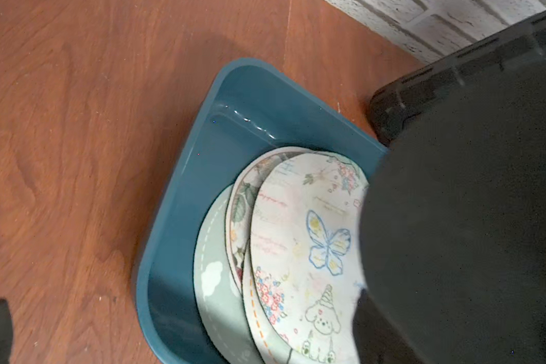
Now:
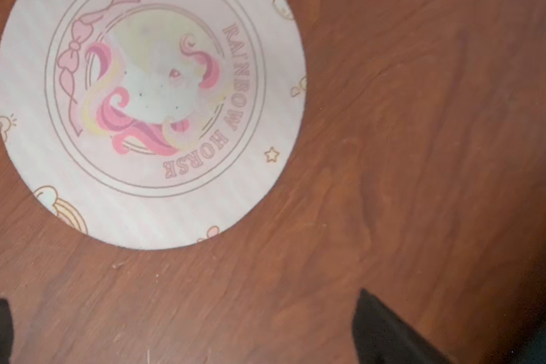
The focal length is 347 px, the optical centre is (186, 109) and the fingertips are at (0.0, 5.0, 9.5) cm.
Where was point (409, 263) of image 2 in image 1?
[68, 201]
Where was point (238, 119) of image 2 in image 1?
out of view
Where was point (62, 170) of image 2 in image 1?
out of view
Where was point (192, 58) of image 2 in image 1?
out of view
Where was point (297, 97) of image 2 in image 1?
out of view
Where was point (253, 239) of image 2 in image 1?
out of view
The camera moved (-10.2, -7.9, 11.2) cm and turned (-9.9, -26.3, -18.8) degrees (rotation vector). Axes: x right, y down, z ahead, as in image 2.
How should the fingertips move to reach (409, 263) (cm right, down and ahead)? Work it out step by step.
Same point in image 1: (68, 201)
Lens distortion: small
Without the rotation = (68, 201) rotated by (9.9, 26.3, 18.8) degrees = (218, 122)
Disparity in x = 218 − 409 = -191 px
Pixels from centre = 218 − 186 = 32 px
Depth = (focal length × move right − pixels from centre × move ahead) ÷ disparity = (347 × (-10.2) − 32 × 11.2) ÷ (-191) = (-3539.4 − 358.4) ÷ (-191) = -3897.8 ÷ (-191) = 20.4 cm
Right of the camera ≈ 13.2 cm
Down from the camera ≈ 8.5 cm
Offset = (right, down, depth) − fingertips = (13.2, 8.5, 20.4) − (0.0, 5.0, 9.5) = (13.2, 3.5, 10.9) cm
Is that point where the fingertips would close? no
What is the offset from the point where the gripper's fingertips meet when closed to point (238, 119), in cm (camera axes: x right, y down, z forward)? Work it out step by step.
Same point in image 1: out of view, so can't triangulate
Estimated depth ≈ 20.4 cm
Right of the camera = (x − centre x) × depth ÷ focal length = (238 − 186) × 20.4 ÷ 347 = 3.1 cm
Down from the camera = (y − centre y) × depth ÷ focal length = (119 − 109) × 20.4 ÷ 347 = 0.6 cm
Offset = (right, down, depth) − fingertips = (3.1, 0.6, 20.4) − (0.0, 5.0, 9.5) = (3.1, -4.4, 10.9) cm
Is that point where the fingertips would close? no
